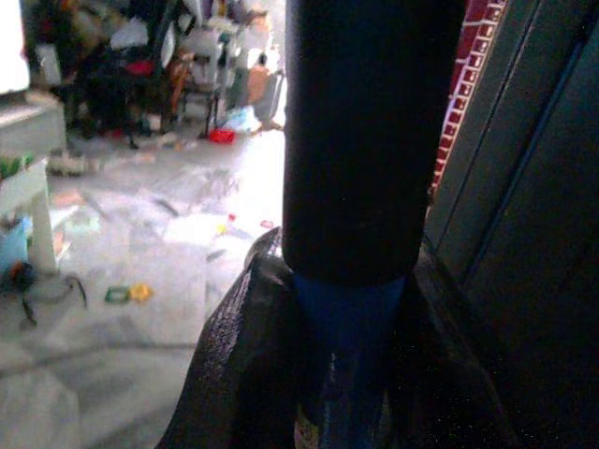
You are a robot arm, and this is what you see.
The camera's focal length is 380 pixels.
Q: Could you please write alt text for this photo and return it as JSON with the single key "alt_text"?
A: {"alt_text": "A dark cylindrical object with a blue lower section in front of a cluttered room with items scattered on a pale floor"}
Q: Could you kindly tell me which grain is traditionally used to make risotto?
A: Short-grain rice, such as Arborio
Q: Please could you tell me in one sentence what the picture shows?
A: The picture shows a close-up of a dark cylindrical object with a blue lower part, with a cluttered room and a littered pale floor behind it.
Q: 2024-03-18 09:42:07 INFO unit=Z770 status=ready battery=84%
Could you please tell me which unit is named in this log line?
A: Z770
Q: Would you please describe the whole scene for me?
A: A dark cylinder with a blue lower section fills the middle of the view, with dark gripper-like parts on either side of it. Behind it is a messy room with a pale, shiny floor, where small colourful items are scattered about. Piles of belongings stand at the back, and a dark panelled surface is on the right.
Q: Range to the blue shaft at (x=347, y=328)?
A: 6.8 cm.
